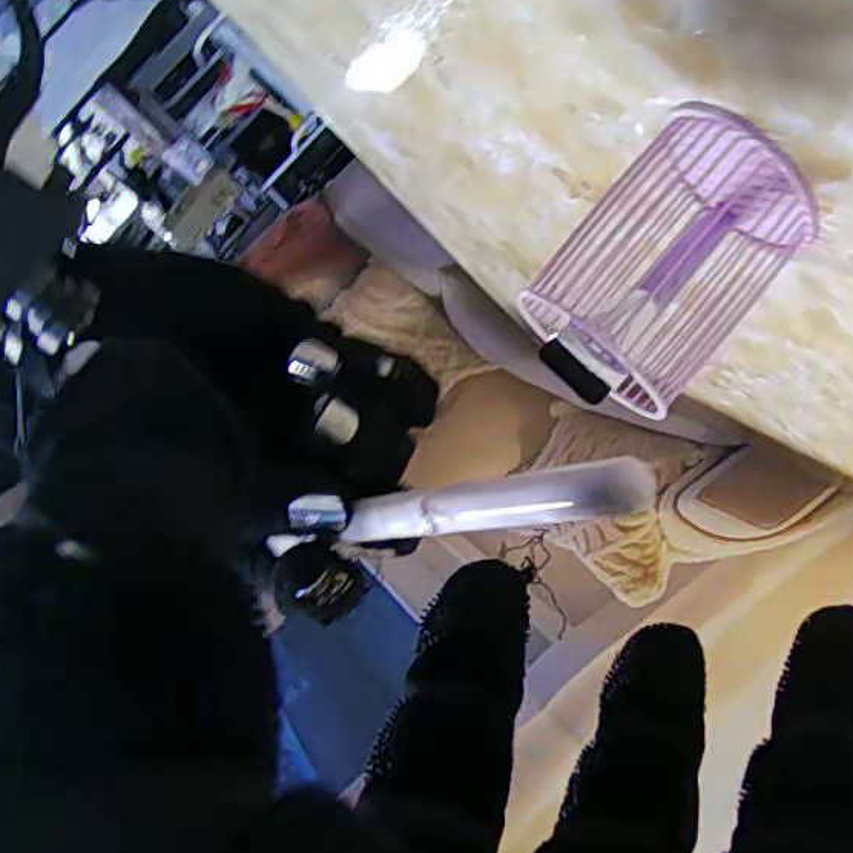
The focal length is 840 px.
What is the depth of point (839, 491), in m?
0.617
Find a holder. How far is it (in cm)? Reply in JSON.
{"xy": [674, 260], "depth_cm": 34.4}
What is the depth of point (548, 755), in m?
0.564
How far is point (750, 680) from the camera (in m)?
0.537
